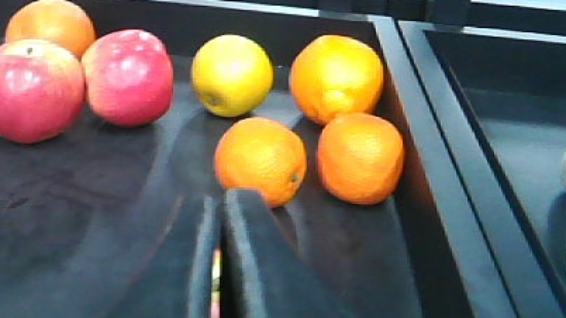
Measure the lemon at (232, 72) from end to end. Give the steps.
Physical span: about 8.3 cm
Endpoints: (232, 34), (232, 116)
Apparent span = 116 - 34 = 82 px
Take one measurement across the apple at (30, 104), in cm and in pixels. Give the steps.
Physical span: about 9.5 cm
Endpoints: (30, 40), (30, 142)
Apparent span = 142 - 40 = 102 px
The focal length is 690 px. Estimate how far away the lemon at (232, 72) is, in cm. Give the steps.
Distance = focal length * physical span / apparent span = 690 * 8.3 / 82 = 69.8 cm
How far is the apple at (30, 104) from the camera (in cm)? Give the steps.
Distance = focal length * physical span / apparent span = 690 * 9.5 / 102 = 64.3 cm
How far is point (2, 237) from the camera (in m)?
0.526
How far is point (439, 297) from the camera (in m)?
0.455
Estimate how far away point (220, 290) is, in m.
0.113
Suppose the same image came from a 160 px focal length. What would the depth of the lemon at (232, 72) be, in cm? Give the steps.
Distance = focal length * physical span / apparent span = 160 * 8.3 / 82 = 16.2 cm
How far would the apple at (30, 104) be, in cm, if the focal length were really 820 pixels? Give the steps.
Distance = focal length * physical span / apparent span = 820 * 9.5 / 102 = 76.4 cm
